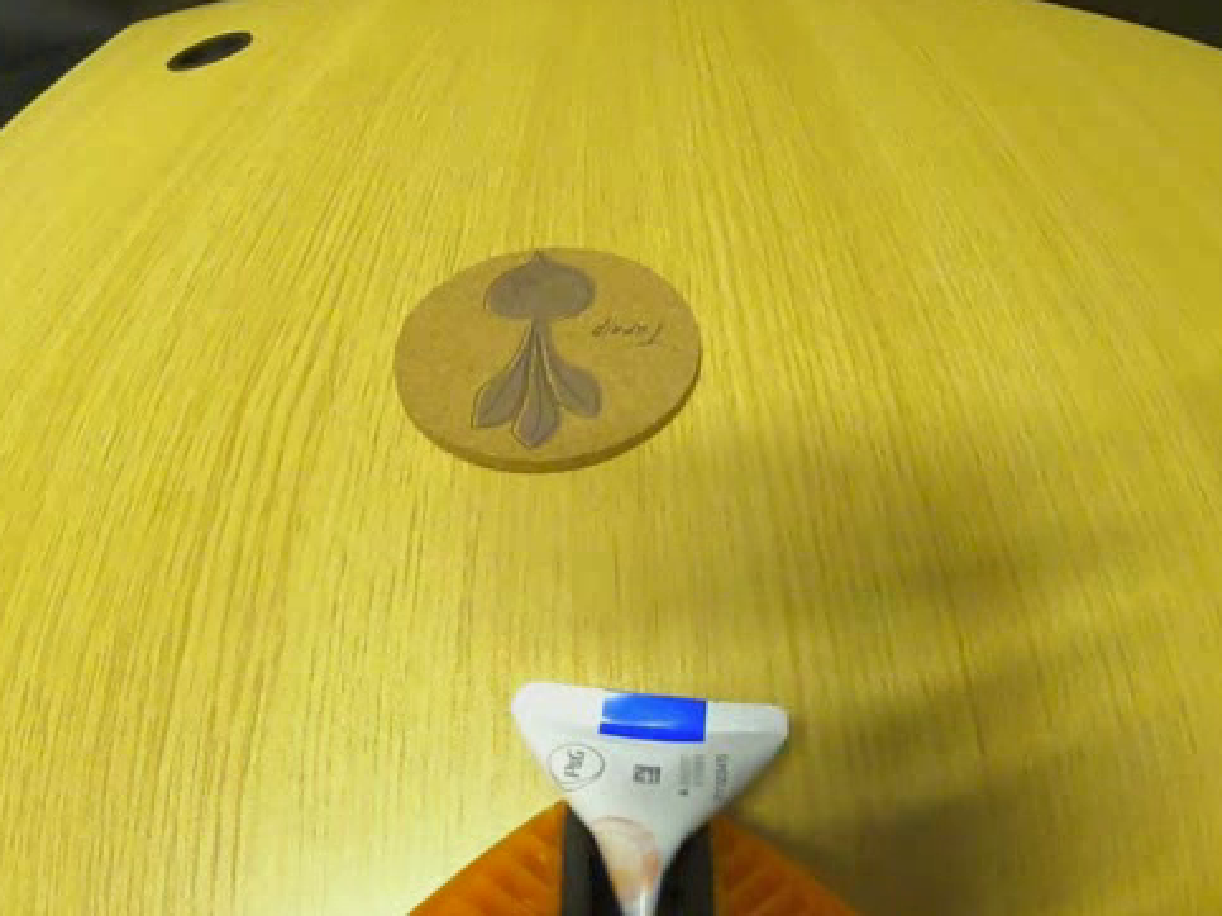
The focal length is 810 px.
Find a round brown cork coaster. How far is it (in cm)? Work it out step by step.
Pixel: (545, 347)
Opposite edges: (395, 359), (699, 359)
Apparent span = 699 − 395 = 304 px
Physical span ≈ 8.4 cm
Depth = focal length × physical span ÷ apparent span = 810 × 8.4 ÷ 304 = 22.4 cm
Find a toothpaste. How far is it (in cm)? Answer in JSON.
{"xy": [646, 752], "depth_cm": 13.6}
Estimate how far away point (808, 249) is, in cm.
24.2
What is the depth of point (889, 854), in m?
0.140
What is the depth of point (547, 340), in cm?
21.8
